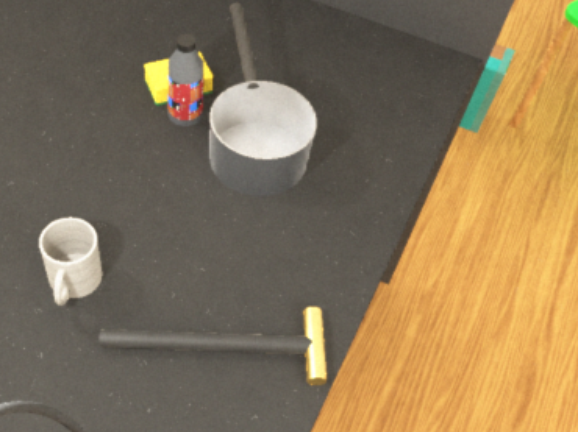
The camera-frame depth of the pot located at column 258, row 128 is 1.32 meters.
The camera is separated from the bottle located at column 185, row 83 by 1.23 meters.
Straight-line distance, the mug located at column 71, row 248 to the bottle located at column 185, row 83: 0.33 meters.
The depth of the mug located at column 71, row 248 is 1.11 meters.
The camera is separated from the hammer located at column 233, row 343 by 1.04 meters.
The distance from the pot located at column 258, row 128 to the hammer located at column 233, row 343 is 0.43 meters.
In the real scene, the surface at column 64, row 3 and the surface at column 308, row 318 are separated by 0.83 meters, point to point.
